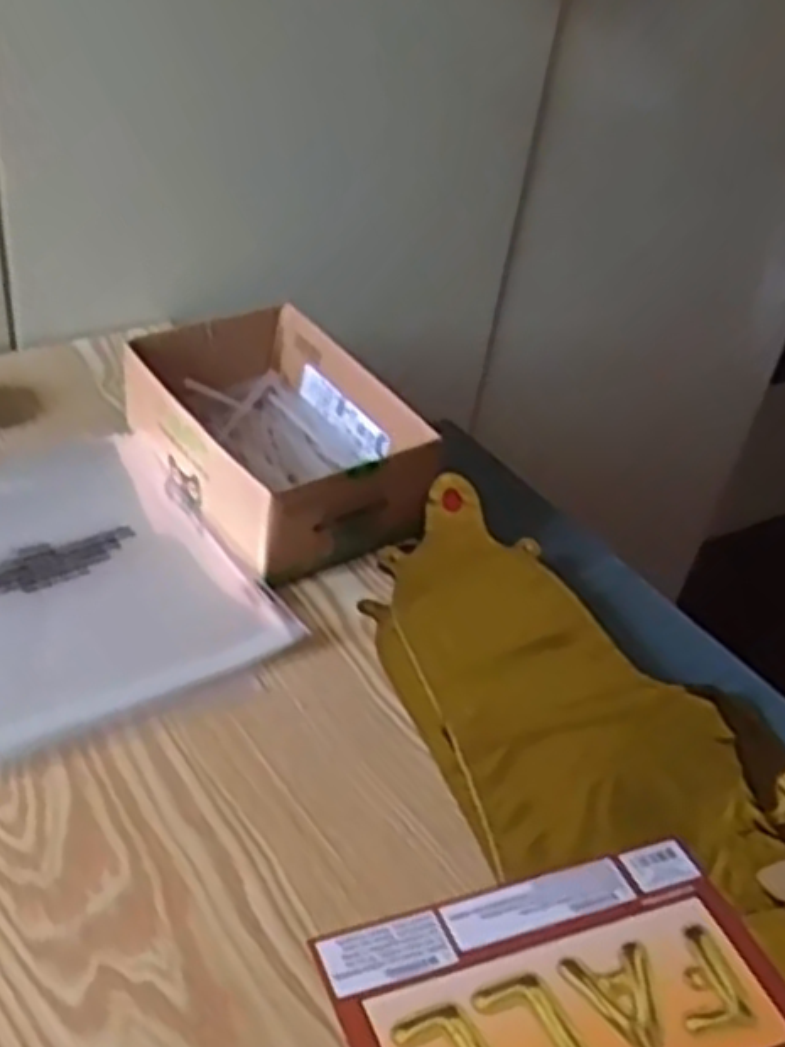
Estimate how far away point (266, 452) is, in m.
0.663
